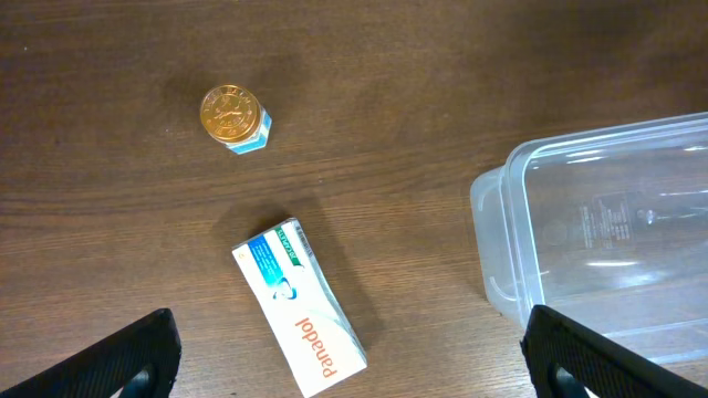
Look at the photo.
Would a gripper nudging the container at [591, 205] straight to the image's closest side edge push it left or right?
right
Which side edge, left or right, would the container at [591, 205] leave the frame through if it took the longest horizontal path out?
left
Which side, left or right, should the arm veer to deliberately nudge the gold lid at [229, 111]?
left
